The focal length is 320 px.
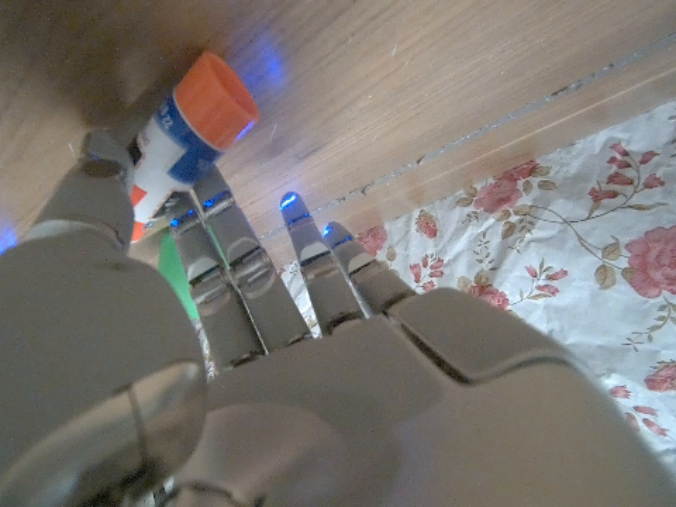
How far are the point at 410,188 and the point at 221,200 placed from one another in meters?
0.330

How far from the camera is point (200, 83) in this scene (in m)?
0.096

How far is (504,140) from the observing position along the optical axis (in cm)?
37.0

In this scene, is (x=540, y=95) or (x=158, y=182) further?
(x=540, y=95)

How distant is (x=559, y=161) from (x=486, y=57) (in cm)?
40.7

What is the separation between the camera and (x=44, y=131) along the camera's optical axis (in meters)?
0.107

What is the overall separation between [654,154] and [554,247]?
0.155 meters

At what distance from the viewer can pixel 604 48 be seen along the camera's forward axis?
0.801ft

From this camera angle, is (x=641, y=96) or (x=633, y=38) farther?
(x=641, y=96)

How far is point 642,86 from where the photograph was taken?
14.56 inches

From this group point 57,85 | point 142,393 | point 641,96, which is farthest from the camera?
point 641,96

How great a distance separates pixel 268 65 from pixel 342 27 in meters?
0.032

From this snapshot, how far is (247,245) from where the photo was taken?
4.71 inches

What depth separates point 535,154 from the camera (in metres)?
0.506

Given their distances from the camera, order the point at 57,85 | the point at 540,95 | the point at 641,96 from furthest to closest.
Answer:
the point at 641,96, the point at 540,95, the point at 57,85

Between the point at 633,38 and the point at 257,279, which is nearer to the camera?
the point at 257,279

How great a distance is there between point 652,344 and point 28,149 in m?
0.628

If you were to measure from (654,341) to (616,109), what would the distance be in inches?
10.34

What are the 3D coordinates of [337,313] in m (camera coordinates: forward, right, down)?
(0.106, -0.001, 0.018)

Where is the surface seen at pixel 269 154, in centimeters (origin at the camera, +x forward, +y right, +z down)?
(19.6, -4.4, -5.7)

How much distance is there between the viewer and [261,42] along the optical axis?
0.116 meters

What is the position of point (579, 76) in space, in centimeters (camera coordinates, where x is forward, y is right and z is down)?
(27.7, 17.9, -12.3)

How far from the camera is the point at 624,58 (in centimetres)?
27.5
